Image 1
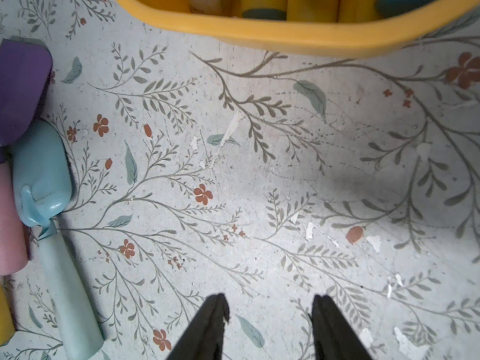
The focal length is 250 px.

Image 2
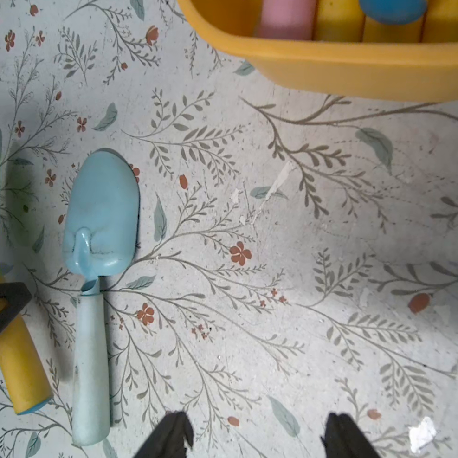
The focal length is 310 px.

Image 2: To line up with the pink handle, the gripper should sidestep right.
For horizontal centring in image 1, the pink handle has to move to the right.
